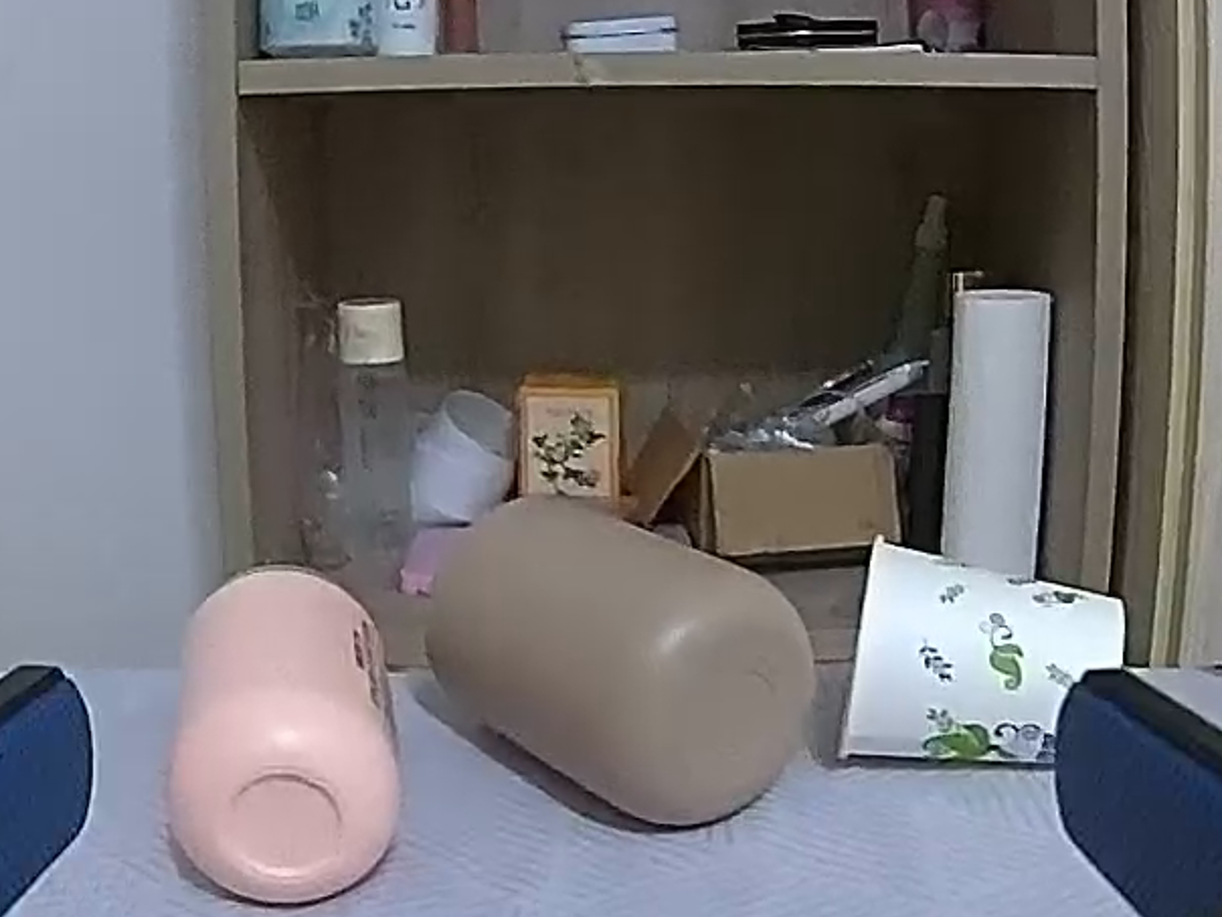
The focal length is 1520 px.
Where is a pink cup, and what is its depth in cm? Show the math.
Position in the image: (286, 782)
Endpoints: (178, 724), (395, 748)
Apparent span = √((395 - 178)² + (748 - 724)²) = 218 px
Physical span ≈ 5.3 cm
Distance = focal length × physical span / apparent span = 1520 × 5.3 / 218 = 37.0 cm
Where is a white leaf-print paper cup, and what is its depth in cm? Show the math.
Position in the image: (970, 664)
Endpoints: (971, 761), (1000, 575)
Apparent span = √((1000 - 971)² + (761 - 575)²) = 188 px
Physical span ≈ 5.6 cm
Distance = focal length × physical span / apparent span = 1520 × 5.6 / 188 = 45.3 cm
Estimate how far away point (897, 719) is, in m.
0.42
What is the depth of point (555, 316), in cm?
105.7
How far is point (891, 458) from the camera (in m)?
0.91
